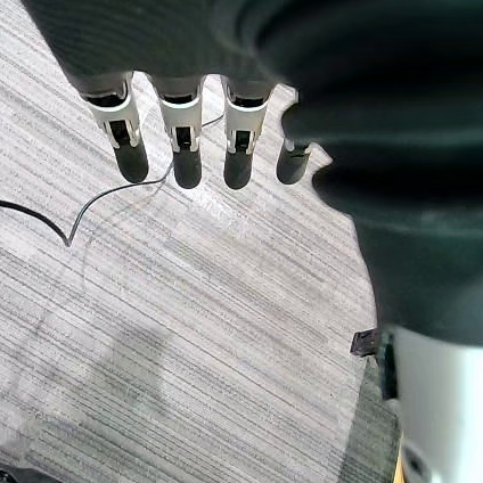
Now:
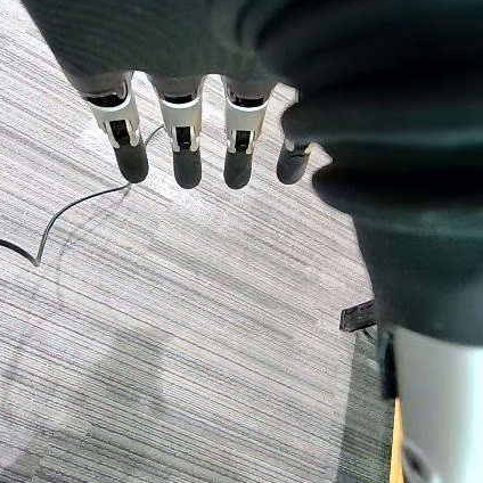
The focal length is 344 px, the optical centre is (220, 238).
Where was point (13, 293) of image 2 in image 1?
[26, 272]
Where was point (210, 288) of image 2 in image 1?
[220, 293]
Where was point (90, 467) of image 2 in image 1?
[79, 458]
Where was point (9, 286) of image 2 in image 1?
[24, 265]
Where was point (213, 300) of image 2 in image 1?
[223, 305]
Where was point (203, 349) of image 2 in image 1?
[207, 353]
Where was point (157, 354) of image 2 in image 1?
[160, 353]
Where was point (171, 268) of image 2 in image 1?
[184, 267]
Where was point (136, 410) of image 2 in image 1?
[132, 406]
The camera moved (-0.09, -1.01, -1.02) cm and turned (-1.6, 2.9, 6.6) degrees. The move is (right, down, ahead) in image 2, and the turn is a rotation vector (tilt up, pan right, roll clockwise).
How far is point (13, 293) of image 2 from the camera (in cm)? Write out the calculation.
Match in image 1: (26, 272)
Lens distortion: small
Corrected for the turn = (26, 272) rotated by (1.6, -2.9, -6.6) degrees = (8, 287)
Shift in y = 287 - 293 = -6 px, too small to triangulate
Depth ≈ 55.6 cm
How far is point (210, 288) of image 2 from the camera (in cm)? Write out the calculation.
Match in image 1: (220, 293)
Lens distortion: small
Corrected for the turn = (220, 293) rotated by (1.6, -2.9, -6.6) degrees = (208, 284)
Shift in y = 284 - 288 = -4 px, too small to triangulate
Depth ≈ 68.5 cm
